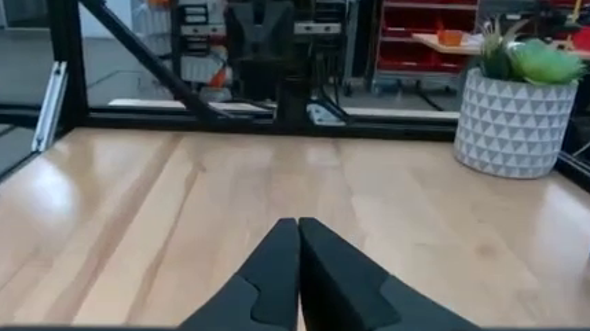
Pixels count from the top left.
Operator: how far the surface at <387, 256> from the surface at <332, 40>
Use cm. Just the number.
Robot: 23.8
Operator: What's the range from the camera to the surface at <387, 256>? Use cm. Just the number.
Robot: 42.2
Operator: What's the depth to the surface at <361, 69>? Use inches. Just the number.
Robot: 162.2
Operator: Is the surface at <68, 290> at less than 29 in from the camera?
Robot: Yes.
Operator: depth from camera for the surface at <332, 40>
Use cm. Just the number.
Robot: 49.6
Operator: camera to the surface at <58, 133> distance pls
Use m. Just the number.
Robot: 0.670
